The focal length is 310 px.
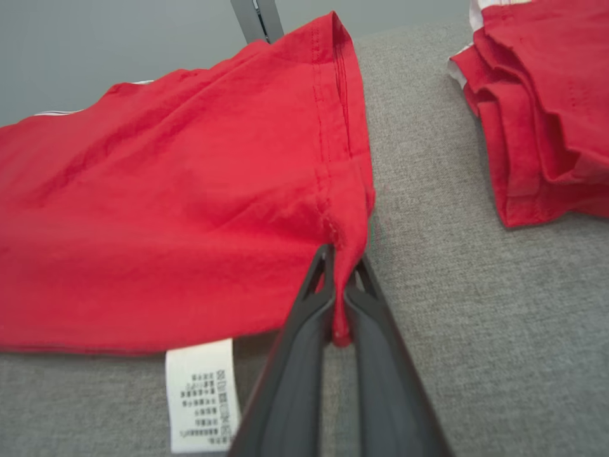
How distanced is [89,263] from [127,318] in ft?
0.12

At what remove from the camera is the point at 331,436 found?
0.10 m

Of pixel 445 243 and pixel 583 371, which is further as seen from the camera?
pixel 445 243

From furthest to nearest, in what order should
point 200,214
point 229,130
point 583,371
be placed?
point 229,130 > point 200,214 > point 583,371

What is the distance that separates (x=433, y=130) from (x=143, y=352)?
17.4 cm

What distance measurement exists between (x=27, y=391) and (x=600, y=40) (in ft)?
0.93

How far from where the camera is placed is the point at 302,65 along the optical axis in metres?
0.24

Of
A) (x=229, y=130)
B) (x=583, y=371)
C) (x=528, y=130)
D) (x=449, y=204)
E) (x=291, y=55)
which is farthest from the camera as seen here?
(x=291, y=55)

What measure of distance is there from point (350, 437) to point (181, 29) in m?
0.62

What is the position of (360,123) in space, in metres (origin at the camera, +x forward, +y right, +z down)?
(0.179, 0.033, -0.061)

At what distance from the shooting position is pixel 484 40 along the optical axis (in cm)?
16.1

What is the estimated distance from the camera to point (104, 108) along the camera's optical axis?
10.79 inches

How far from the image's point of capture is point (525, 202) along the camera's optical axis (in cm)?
11.4

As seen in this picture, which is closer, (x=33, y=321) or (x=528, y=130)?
(x=528, y=130)

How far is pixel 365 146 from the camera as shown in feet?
0.54

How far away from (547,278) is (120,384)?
16.6 centimetres

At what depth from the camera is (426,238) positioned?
126 millimetres

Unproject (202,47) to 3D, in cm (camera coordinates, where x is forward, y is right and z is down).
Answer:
(54.3, -17.5, -31.1)

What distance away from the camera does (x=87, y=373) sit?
0.428ft

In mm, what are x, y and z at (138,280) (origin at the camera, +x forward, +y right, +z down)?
(143, -73, 23)

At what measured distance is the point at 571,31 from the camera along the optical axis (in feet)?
0.41

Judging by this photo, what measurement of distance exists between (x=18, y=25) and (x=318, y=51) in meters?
0.62

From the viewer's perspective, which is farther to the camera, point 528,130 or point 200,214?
point 200,214
